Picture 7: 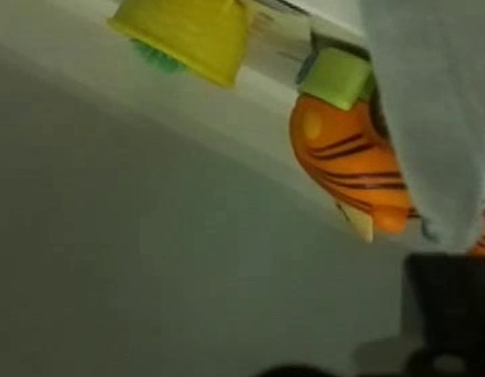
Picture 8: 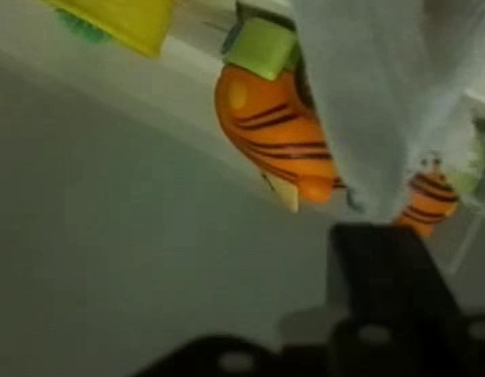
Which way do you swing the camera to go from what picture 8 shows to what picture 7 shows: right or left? left
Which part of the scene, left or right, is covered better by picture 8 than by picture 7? right
